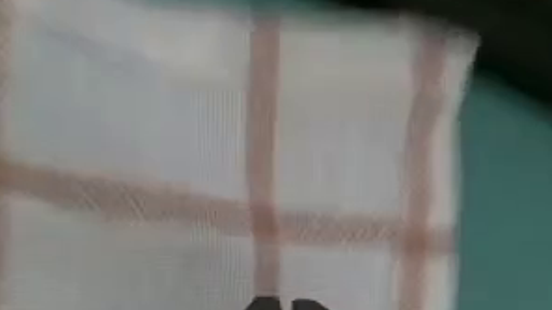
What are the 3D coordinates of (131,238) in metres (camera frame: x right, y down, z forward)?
(-0.034, 0.019, 0.139)

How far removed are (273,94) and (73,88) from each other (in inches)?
1.90

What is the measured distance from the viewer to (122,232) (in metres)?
0.14

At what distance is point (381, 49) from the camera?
0.16 metres

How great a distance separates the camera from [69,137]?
0.14m

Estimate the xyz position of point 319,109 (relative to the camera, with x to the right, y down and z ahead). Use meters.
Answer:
(0.011, -0.011, 0.157)

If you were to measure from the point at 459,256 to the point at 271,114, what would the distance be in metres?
0.06

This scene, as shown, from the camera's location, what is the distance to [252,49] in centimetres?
15.5

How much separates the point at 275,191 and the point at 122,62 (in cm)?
4.8

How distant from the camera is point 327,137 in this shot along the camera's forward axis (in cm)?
15.6

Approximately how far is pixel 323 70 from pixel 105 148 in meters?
0.06

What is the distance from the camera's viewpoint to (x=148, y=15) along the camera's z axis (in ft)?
0.49

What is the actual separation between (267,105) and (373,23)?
3.7 cm

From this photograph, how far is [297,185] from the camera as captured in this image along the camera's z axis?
0.497ft

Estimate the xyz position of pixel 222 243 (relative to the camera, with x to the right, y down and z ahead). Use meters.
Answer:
(-0.013, 0.021, 0.144)

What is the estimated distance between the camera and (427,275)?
6.14 inches

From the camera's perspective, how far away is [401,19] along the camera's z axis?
0.17 m
